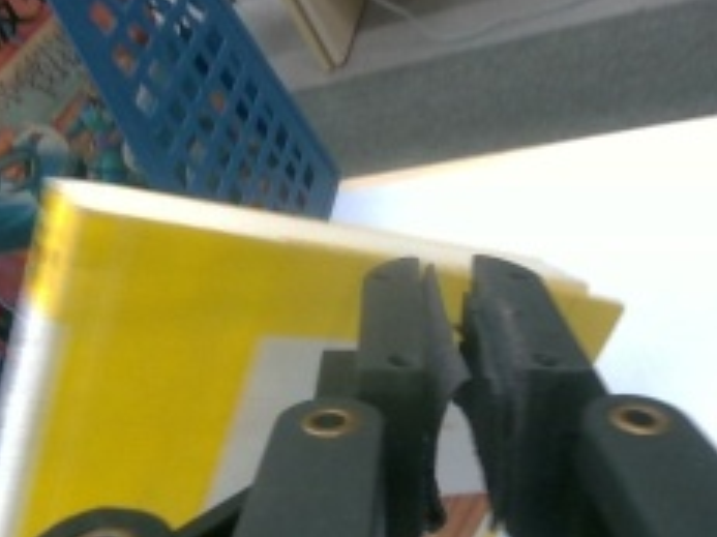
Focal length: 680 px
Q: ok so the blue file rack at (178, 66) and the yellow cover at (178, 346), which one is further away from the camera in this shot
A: blue file rack
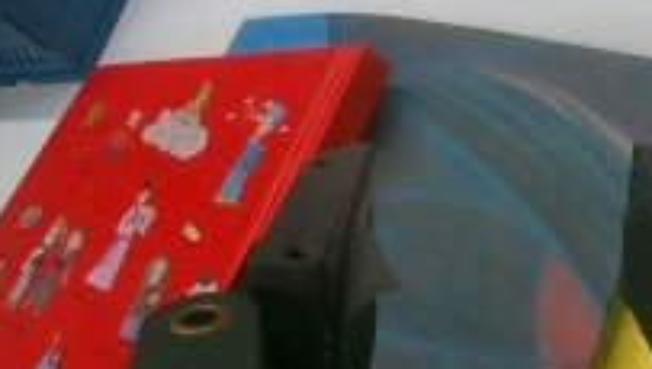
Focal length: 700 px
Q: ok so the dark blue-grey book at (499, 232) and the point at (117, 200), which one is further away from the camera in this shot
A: point at (117, 200)
